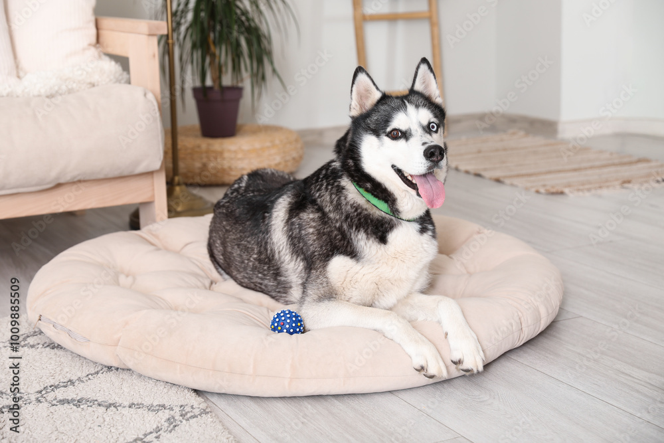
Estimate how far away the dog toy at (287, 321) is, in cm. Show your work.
Opposite edges: (270, 324), (303, 324)
Real size ≈ 9.8 cm
Size in the image = 303 − 270 = 33 px
Focal length ≈ 610 px
Distance from the camera = focal length × real size ÷ size in the image = 610 × 9.8 ÷ 33 = 181.2 cm
